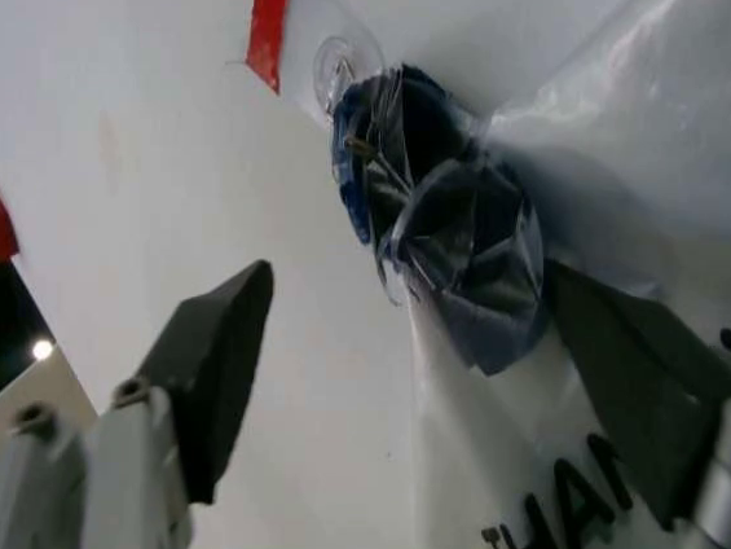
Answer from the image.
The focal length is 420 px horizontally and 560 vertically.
Tell me the distance from the viewpoint to the point at (554, 89). A rough figure will do. Reply in plain English.
=> It's about 0.12m away.
Measure how far the point at (485, 416) and the point at (510, 114) are from each other. A rough figure will do. Reply in plain English.
=> Roughly 0.09m in a straight line.
Say the depth of the point at (510, 114). A rough figure will do. Reply in plain English.
=> Close to 0.13m.
Tell me: the point at (476, 80) or the point at (485, 416), which is nearer the camera? Reply in plain English.
=> Going with the point at (476, 80).
